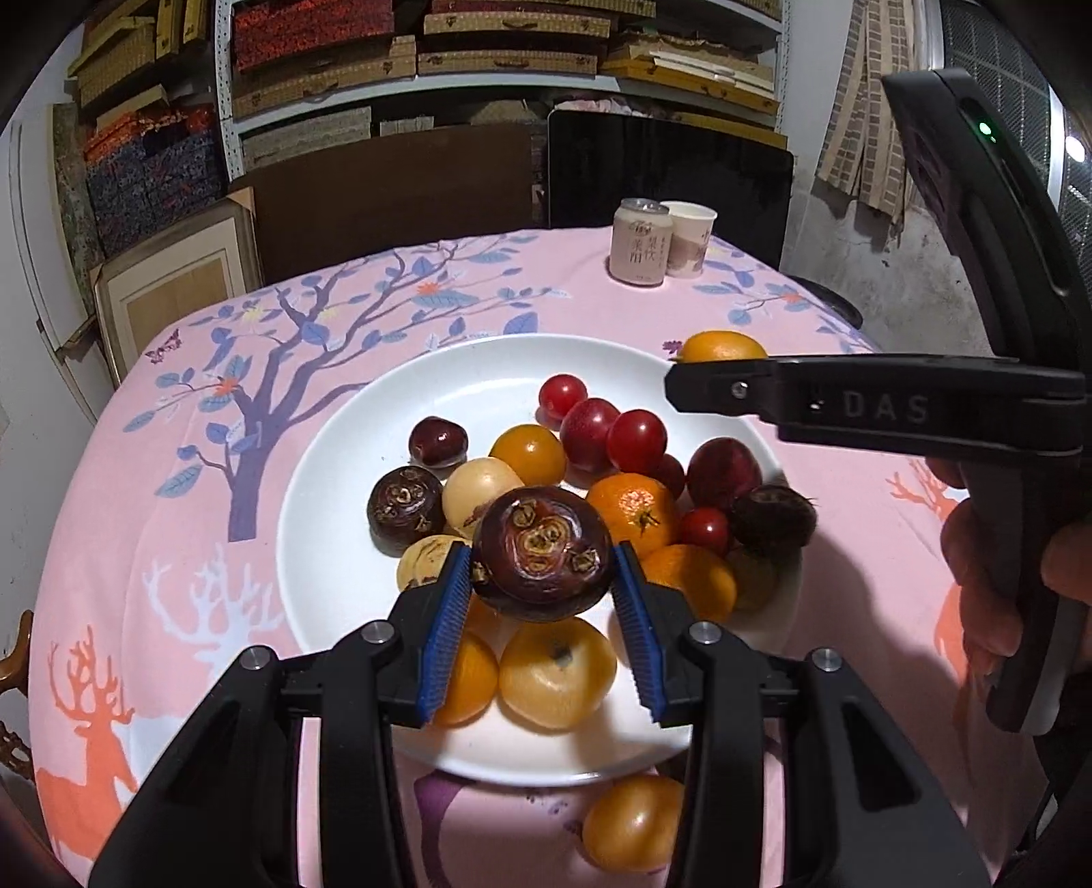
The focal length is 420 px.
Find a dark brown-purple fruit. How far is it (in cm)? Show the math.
Location: (437, 442)
Opposite edges: (409, 442), (467, 442)
Size in the image = 467 - 409 = 58 px
Actual size ≈ 3.2 cm
Distance = focal length · actual size / size in the image = 420 · 3.2 / 58 = 23.2 cm
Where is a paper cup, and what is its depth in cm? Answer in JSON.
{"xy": [691, 220], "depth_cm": 39.8}
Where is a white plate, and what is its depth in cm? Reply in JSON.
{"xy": [483, 383], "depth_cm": 27.1}
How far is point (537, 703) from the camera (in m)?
0.125
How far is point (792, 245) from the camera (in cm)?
136.2
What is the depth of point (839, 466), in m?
0.248
